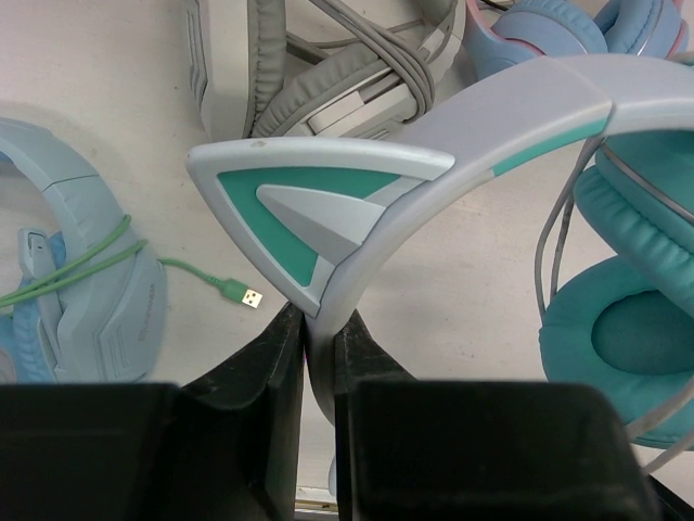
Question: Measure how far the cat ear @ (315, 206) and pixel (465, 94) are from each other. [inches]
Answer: Approx. 1.7 inches

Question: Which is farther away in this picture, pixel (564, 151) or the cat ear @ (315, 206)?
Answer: Pixel (564, 151)

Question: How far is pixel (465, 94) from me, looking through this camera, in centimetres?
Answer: Approx. 9.8 centimetres

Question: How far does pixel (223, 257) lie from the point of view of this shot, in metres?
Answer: Approx. 0.326 metres

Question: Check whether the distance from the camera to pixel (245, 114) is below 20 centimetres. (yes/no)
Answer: No

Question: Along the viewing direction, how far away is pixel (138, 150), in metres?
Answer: Approx. 0.307 metres

